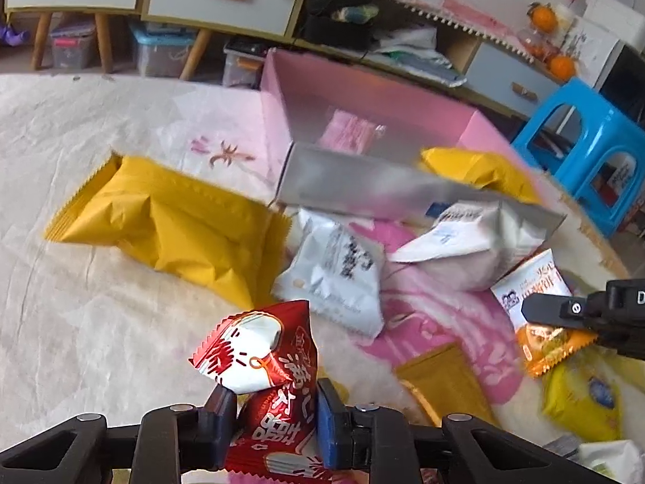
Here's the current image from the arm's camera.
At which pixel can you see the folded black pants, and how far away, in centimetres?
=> Not in this picture.
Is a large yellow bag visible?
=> Yes.
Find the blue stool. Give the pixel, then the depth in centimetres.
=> (586,144), 88.5 cm
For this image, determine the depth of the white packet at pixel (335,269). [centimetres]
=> 22.9
